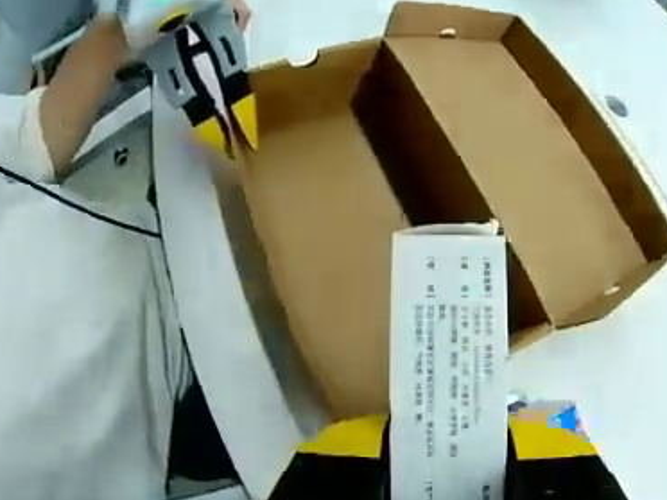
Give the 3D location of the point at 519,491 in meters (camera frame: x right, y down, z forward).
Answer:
(0.037, 0.054, 0.063)

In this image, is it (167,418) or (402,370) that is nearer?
(402,370)

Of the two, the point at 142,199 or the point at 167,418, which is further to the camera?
the point at 142,199

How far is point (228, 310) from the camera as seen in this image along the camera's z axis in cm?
32.1

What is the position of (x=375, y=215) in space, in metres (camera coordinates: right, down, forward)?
(0.038, -0.031, 0.344)

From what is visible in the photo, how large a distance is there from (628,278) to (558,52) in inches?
16.13

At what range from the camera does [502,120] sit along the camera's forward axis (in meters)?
0.29

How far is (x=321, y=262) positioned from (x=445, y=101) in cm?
17.2

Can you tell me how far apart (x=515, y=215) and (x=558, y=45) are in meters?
0.42

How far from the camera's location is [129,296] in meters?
0.33

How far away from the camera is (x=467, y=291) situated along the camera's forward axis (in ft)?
0.28

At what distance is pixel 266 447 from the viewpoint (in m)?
0.28

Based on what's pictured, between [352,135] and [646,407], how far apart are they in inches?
16.63

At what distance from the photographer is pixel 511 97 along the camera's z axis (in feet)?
1.01

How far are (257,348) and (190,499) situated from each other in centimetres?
21.7

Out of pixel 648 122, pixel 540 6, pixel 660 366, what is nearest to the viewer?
pixel 660 366

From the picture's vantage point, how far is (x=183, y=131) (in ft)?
1.30

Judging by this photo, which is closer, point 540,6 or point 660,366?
point 660,366

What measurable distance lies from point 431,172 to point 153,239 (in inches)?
11.69

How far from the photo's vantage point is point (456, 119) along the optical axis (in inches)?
10.93

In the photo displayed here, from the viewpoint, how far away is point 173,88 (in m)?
0.27

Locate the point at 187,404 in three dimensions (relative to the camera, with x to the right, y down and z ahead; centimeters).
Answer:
(-16.4, 15.8, 35.8)

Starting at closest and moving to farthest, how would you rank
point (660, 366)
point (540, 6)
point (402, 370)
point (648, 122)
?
point (402, 370) < point (660, 366) < point (648, 122) < point (540, 6)
